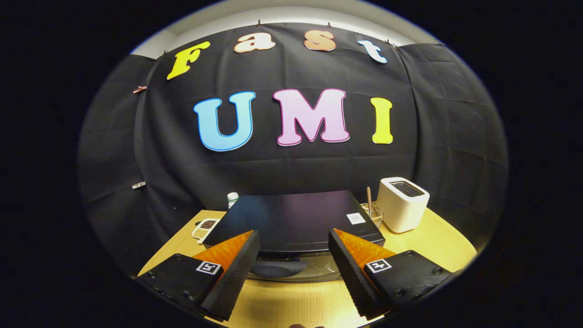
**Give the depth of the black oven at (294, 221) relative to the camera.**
approx. 0.281 metres

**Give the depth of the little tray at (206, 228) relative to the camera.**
approx. 0.498 metres

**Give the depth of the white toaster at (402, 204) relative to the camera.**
approx. 0.367 metres

